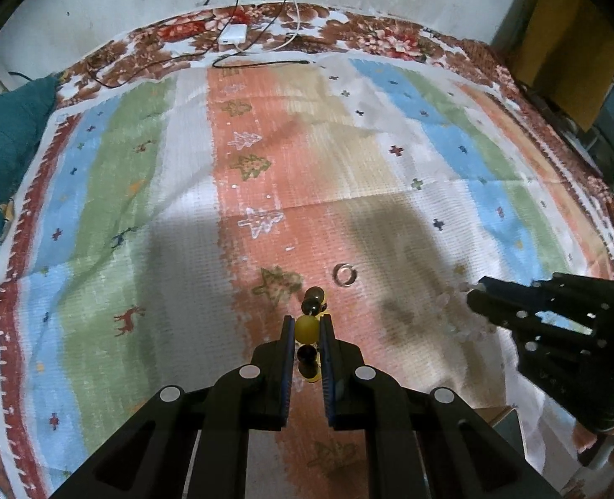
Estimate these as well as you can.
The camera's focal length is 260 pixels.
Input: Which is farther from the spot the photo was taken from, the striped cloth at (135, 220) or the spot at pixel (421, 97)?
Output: The spot at pixel (421, 97)
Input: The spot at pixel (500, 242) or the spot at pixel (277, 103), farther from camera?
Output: The spot at pixel (277, 103)
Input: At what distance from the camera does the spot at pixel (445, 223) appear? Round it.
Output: 27 cm
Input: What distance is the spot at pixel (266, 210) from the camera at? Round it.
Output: 25 cm
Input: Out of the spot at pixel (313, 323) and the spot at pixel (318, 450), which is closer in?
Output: The spot at pixel (313, 323)
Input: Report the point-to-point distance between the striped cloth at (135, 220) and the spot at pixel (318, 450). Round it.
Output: 27 cm
